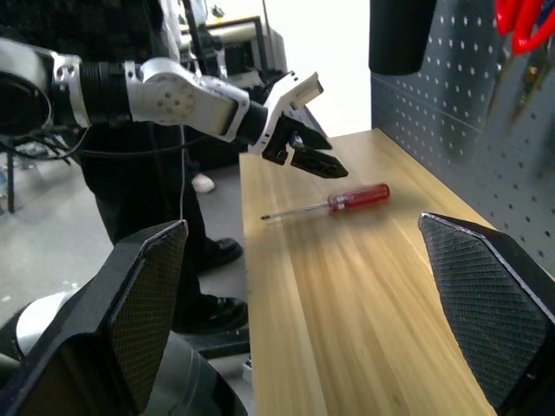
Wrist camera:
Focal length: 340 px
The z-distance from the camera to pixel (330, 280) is 15 in.
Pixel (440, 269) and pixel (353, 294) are 11 in apart.
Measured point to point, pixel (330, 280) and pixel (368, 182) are 9 in apart.
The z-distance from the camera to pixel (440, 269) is 4 in.
